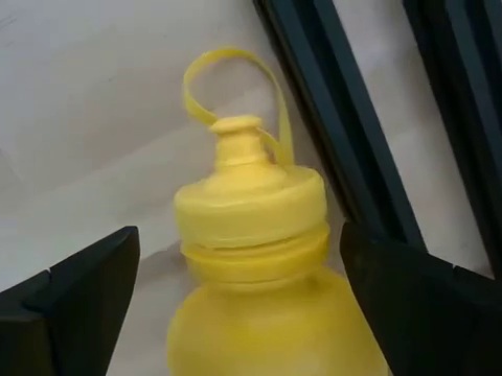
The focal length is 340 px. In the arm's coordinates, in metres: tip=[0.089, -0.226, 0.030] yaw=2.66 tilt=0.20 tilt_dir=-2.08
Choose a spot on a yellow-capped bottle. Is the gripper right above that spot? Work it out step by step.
Yellow-capped bottle: pixel (270, 322)
Spot straight below the gripper: (248, 242)
Offset right in the image ≈ 0.006 m
Offset up in the image ≈ -0.020 m
Image right, in the arm's axes = (cos(yaw), sin(yaw)) = (cos(2.66), sin(2.66)) = (-0.886, 0.463)
Image up, in the arm's axes = (-sin(yaw), cos(yaw)) = (-0.463, -0.886)
Move = offset right * image right + offset up * image up = 0.006 * (-0.886, 0.463) + (-0.020) * (-0.463, -0.886) = (0.004, 0.020) m
New position = tip + move = (0.089, -0.226) + (0.004, 0.020) = (0.093, -0.206) m
Length of the move = sqrt(0.004^2 + 0.020^2) = 0.02040 m
Lined up (within 0.02 m)? 0.02040 >= 0.02, so no
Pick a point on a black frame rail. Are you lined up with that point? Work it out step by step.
Black frame rail: pixel (460, 26)
Spot straight below the gripper: (248, 242)
Offset right in the image ≈ 0.078 m
Offset up in the image ≈ 0.073 m
Image right, in the arm's axes = (cos(yaw), sin(yaw)) = (cos(2.66), sin(2.66)) = (-0.886, 0.463)
Image up, in the arm's axes = (-sin(yaw), cos(yaw)) = (-0.463, -0.886)
Move = offset right * image right + offset up * image up = 0.078 * (-0.886, 0.463) + 0.073 * (-0.463, -0.886) = (-0.103, -0.029) m
New position = tip + move = (0.089, -0.226) + (-0.103, -0.029) = (-0.014, -0.255) m
Length of the move = sqrt((-0.103)^2 + (-0.029)^2) = 0.107 m
Lined up (within 0.02 m)? 0.107 >= 0.02, so no
